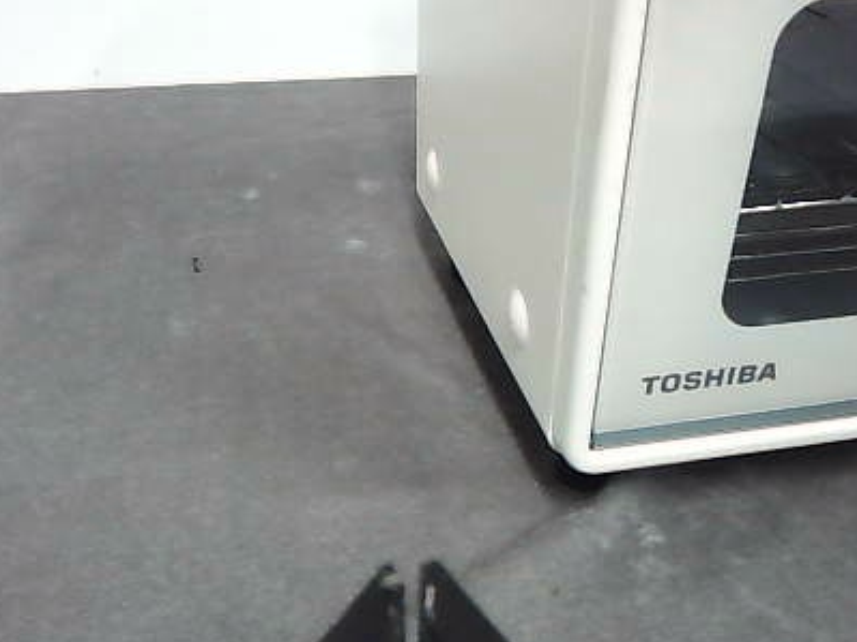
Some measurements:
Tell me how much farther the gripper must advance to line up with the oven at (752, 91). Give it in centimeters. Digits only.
12.4
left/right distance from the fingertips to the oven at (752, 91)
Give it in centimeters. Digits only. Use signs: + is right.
8.0
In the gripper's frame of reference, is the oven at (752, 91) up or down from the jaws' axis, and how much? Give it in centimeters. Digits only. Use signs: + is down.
-5.0
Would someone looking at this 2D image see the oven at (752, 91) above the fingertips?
yes
